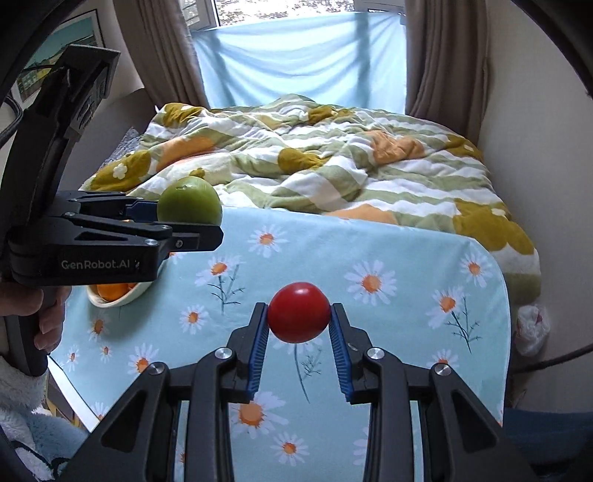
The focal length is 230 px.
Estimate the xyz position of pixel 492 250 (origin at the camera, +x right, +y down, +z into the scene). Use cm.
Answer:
(40.4, -0.7, 34.1)

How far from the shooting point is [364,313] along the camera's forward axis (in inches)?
9.11

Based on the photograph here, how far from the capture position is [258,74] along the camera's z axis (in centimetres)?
111.3

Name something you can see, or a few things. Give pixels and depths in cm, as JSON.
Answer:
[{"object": "red tomato", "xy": [298, 312], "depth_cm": 10.8}]

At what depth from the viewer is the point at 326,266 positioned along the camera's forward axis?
10.72 inches

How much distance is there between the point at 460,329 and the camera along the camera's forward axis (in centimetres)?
19.9

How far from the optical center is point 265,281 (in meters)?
0.27

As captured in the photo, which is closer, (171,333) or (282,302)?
(282,302)

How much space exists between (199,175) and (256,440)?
30.44 inches

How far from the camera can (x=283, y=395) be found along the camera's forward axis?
19.1 centimetres

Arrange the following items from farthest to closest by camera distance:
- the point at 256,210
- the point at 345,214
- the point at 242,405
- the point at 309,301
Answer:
1. the point at 345,214
2. the point at 256,210
3. the point at 242,405
4. the point at 309,301

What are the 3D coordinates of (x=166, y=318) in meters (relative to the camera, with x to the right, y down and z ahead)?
(-0.169, 0.084, 0.252)

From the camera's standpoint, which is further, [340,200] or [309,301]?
[340,200]

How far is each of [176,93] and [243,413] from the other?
1.67 m

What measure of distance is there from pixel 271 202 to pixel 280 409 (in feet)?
1.45

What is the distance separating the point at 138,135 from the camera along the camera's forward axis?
1.07 m

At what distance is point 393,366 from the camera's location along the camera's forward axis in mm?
65

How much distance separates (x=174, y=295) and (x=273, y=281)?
0.14 meters
